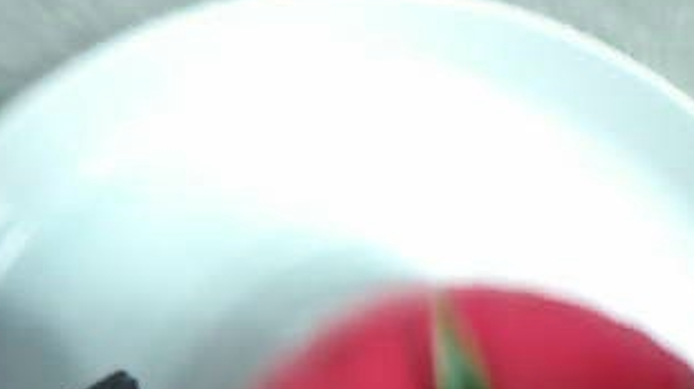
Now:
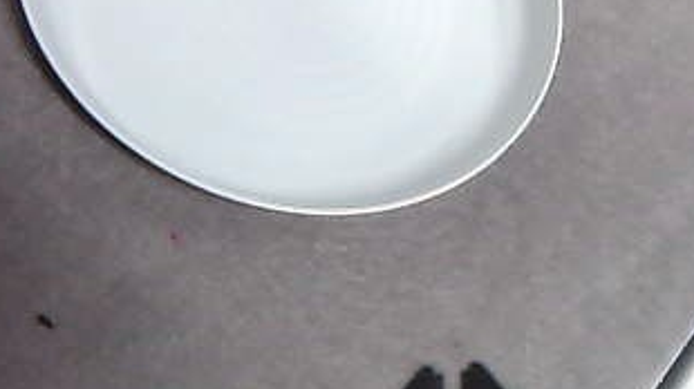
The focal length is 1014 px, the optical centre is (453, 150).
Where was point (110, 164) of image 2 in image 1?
out of view
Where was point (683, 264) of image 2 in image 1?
out of view
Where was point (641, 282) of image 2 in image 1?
out of view
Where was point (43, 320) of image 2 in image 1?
out of view
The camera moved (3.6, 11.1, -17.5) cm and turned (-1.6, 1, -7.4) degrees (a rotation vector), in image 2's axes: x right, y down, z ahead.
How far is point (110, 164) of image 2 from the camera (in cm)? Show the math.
In image 1: out of view, so can't triangulate
Estimated depth ~ 31.3 cm
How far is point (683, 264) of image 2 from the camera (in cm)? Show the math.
In image 1: out of view, so can't triangulate
Estimated depth ~ 37.0 cm
